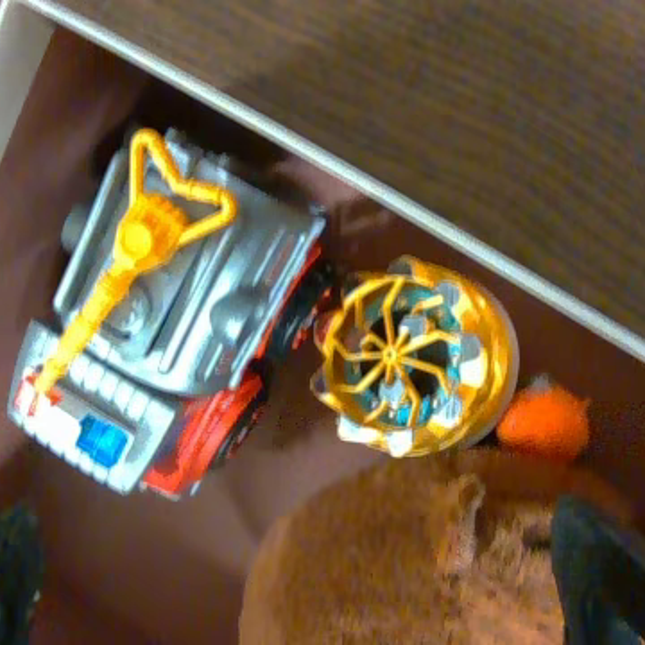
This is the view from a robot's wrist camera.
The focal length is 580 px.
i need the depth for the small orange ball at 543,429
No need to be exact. 6 in.
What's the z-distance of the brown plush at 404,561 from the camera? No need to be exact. 5 in.
